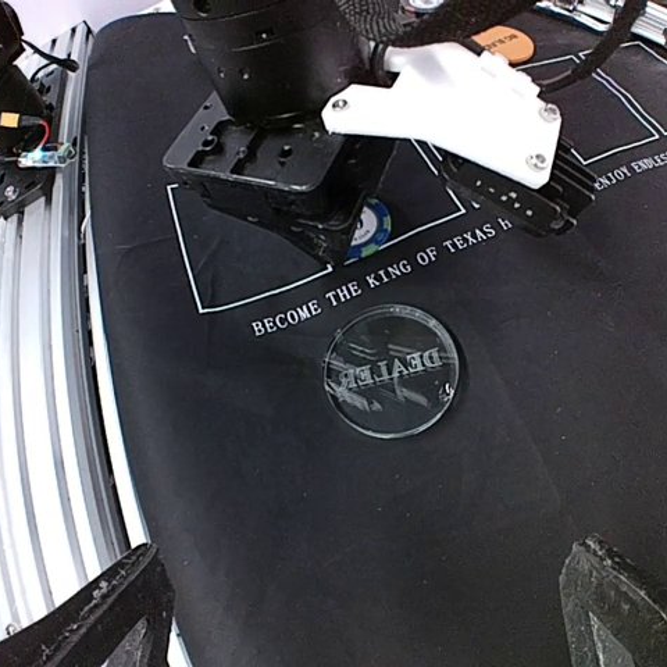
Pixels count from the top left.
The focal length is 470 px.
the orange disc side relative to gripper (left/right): right
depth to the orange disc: 293 millimeters
